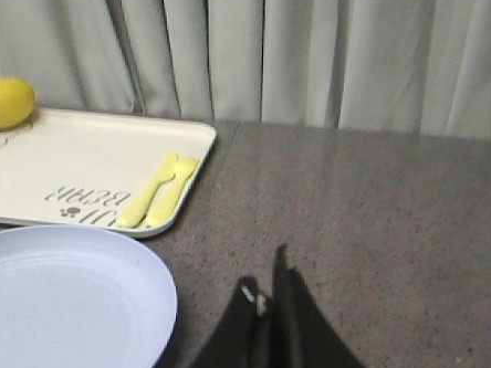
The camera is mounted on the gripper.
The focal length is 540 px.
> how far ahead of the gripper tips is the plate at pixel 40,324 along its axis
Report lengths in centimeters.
25.1 centimeters in the pointing direction.
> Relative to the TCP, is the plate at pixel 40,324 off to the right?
no
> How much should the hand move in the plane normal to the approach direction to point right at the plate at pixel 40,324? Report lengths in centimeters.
Shift 17.2 centimeters left and 18.9 centimeters down.
